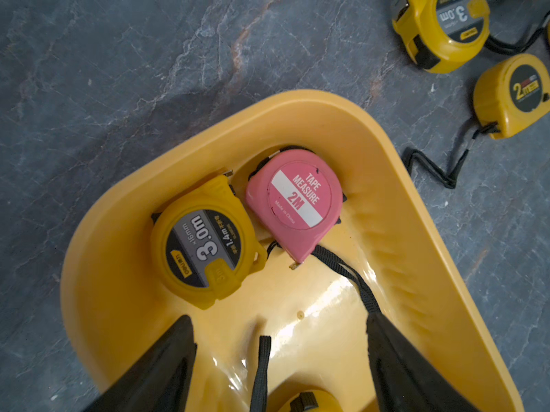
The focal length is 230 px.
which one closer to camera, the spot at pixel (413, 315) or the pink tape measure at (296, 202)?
Closer: the pink tape measure at (296, 202)
